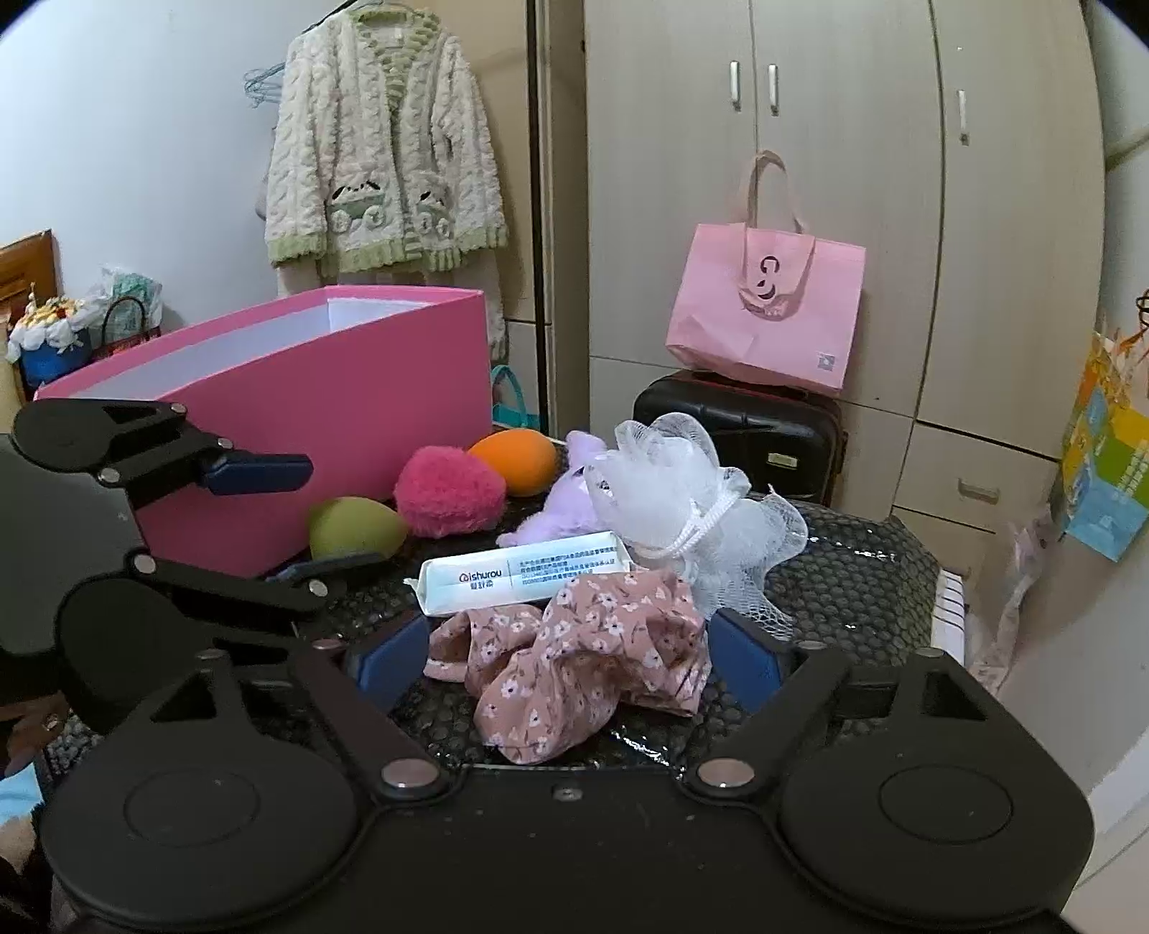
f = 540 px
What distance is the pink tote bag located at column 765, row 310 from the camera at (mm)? The depth is 798 millimetres.
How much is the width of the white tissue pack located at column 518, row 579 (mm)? Maybe 21 millimetres.
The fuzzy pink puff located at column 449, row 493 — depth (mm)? Roughly 269 millimetres from the viewpoint.
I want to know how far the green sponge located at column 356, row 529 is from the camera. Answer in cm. Its depth is about 24.1 centimetres.
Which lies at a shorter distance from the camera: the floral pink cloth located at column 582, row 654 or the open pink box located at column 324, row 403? It's the floral pink cloth.
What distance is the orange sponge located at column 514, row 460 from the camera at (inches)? Its depth is about 11.8 inches.
